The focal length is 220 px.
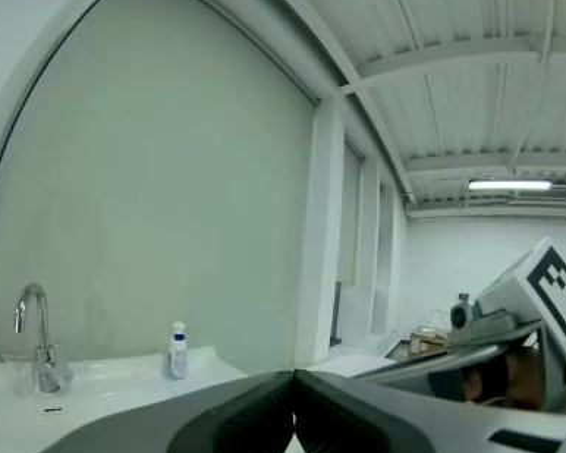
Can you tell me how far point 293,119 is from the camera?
149.6cm

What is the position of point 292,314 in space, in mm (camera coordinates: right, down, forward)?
(58, 554, 1314)

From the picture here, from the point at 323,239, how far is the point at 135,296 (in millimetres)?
1100

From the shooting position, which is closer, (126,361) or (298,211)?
(126,361)

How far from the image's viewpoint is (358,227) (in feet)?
7.61

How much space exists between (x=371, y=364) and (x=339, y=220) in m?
1.10

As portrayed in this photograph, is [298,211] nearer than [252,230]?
No

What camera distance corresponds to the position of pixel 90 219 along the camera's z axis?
56.8 cm

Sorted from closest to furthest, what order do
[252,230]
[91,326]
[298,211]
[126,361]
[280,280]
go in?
[126,361], [91,326], [252,230], [280,280], [298,211]

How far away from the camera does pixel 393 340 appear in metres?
2.97

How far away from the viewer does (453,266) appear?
10.790ft

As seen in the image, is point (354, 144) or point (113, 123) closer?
point (113, 123)

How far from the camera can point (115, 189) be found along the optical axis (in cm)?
63.8

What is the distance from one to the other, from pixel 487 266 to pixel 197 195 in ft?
14.87

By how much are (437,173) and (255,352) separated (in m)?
3.32

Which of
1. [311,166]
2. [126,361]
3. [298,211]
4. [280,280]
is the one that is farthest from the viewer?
[311,166]

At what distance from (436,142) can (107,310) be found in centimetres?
339.4

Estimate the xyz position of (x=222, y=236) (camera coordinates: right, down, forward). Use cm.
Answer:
(-26.9, 4.1, 96.5)

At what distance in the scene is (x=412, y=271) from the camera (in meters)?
3.60

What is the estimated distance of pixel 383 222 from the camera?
299.5 centimetres

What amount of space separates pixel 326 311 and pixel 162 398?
1145 millimetres

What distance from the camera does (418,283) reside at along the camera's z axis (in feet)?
11.45

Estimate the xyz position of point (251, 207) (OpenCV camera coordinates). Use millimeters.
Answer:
(-158, -98, 1121)
